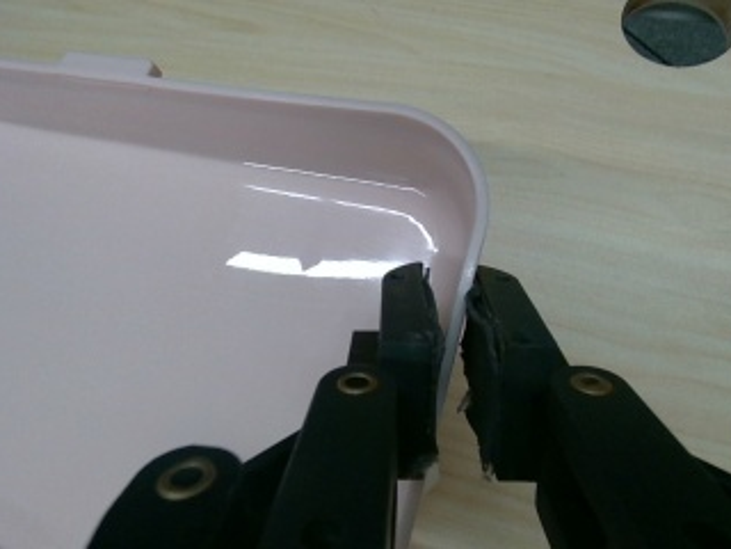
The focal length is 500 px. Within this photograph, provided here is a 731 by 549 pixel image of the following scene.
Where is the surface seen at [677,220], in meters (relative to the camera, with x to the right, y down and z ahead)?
(0.125, -0.022, 0.189)

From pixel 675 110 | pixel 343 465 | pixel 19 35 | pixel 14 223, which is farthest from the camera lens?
pixel 19 35

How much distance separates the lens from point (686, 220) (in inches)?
7.42

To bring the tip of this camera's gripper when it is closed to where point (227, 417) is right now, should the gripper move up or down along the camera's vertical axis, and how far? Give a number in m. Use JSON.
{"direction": "down", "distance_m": 0.043}

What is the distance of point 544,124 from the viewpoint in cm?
21.4

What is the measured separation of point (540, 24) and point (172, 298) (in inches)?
7.98

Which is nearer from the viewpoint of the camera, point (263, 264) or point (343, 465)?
point (343, 465)

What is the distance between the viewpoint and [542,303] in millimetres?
196

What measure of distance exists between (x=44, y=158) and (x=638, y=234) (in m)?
0.25

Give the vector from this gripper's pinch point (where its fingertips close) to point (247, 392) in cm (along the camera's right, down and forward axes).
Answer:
(-5.8, 3.5, 6.6)

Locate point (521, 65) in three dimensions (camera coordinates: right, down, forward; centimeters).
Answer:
(7.3, -9.7, 22.4)

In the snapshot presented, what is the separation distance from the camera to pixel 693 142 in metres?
0.20

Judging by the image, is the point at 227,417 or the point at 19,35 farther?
the point at 19,35

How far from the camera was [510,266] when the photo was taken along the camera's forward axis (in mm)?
203

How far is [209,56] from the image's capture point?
0.893ft

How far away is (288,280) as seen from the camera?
18.0cm

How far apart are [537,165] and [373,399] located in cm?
17.2

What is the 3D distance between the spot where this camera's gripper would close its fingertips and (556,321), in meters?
0.10

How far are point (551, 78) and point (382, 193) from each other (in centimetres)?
10.9

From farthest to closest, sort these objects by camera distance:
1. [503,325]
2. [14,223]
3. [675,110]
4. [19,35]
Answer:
1. [19,35]
2. [14,223]
3. [675,110]
4. [503,325]

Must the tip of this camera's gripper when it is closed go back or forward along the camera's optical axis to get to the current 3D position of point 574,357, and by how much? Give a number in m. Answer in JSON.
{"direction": "forward", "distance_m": 0.076}

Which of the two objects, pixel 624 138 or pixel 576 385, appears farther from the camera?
pixel 624 138

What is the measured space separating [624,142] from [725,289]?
0.07 metres

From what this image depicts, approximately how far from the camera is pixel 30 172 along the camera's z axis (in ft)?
0.73

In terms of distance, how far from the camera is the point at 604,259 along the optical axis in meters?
0.19

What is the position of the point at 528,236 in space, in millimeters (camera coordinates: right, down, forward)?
(69, -16, 204)

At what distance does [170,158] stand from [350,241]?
3.37 inches
